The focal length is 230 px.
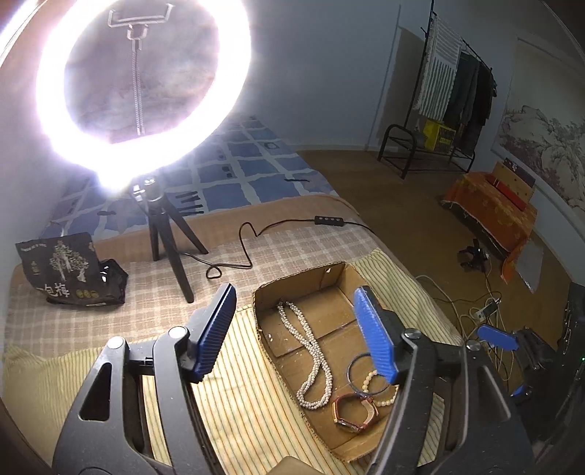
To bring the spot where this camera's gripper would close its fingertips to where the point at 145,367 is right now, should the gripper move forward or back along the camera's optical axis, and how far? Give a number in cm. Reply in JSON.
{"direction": "back", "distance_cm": 7.3}

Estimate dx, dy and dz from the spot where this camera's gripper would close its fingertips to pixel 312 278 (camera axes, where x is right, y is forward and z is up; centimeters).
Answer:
(3.2, 21.9, -4.1)

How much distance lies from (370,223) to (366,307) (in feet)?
3.736

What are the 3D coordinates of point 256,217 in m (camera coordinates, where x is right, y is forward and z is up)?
(-0.083, 0.521, 0.031)

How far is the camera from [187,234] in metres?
0.367

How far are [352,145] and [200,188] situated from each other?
5.664 feet

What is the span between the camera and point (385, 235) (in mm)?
1095

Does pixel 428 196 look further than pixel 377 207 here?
Yes

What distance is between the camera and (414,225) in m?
1.190

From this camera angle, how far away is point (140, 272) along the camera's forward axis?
0.358 metres

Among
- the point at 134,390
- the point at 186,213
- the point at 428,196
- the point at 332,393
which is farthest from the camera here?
the point at 428,196

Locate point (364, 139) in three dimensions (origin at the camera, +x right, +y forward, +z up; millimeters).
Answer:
(691, 1967, 872)

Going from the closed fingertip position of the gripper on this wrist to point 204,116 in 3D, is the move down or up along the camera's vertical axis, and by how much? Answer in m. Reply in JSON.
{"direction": "up", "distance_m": 0.167}

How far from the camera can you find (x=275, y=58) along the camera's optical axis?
1216 millimetres

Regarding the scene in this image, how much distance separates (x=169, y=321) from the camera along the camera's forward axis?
299 millimetres

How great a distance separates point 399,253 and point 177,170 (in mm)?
1018

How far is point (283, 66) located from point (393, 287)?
155.8 cm

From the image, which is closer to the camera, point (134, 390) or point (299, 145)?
point (134, 390)

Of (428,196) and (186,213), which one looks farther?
(428,196)

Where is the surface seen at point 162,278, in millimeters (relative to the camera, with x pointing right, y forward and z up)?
(-240, 358, -89)

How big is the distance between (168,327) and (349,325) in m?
0.289

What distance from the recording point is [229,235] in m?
0.465

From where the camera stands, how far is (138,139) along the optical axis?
202 mm

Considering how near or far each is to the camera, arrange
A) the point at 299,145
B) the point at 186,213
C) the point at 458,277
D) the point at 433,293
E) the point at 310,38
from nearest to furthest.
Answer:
the point at 186,213
the point at 433,293
the point at 458,277
the point at 310,38
the point at 299,145

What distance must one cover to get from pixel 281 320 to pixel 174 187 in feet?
1.694

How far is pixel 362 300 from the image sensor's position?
4.04 inches

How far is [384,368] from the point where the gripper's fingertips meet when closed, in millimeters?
73
